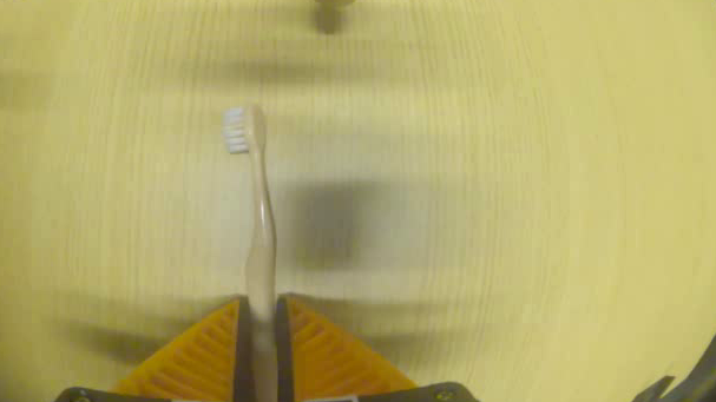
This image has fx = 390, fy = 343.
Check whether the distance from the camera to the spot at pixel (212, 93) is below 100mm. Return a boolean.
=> False
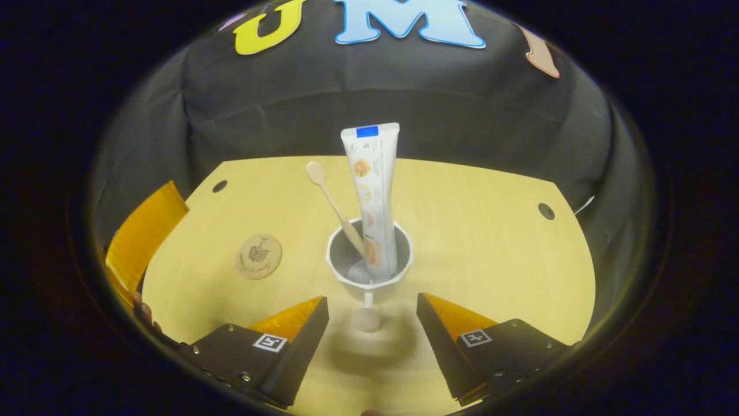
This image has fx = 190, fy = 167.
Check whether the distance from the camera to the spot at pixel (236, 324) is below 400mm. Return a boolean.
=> True
